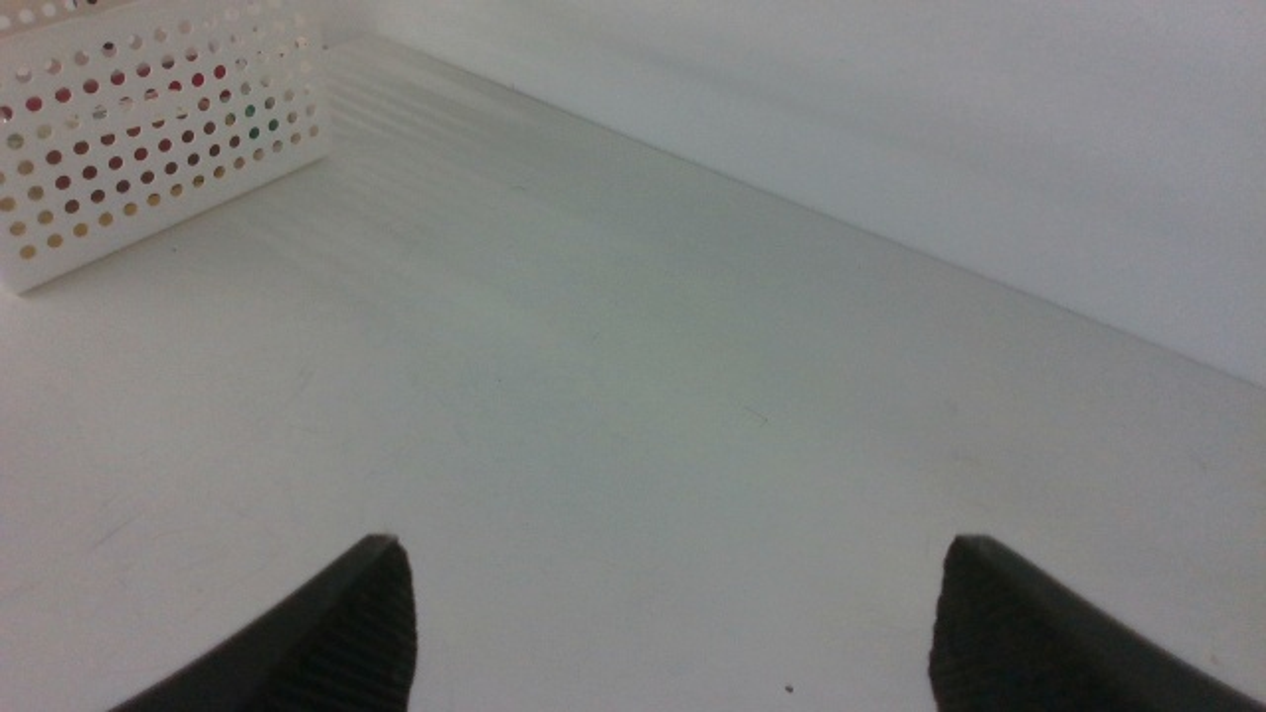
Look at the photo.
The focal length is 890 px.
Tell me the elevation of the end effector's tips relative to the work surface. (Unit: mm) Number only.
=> 240
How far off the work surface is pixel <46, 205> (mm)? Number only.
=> 56
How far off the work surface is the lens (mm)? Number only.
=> 342
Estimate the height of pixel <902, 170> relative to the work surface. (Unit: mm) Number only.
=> 48
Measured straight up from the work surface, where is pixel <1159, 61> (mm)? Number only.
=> 156
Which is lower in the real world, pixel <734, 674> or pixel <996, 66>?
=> pixel <734, 674>
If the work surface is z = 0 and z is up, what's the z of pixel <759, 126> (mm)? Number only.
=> 43
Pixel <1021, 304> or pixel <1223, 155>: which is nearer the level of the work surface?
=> pixel <1021, 304>
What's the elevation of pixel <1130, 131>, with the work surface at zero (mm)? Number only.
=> 116
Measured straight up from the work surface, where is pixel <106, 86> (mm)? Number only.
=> 111
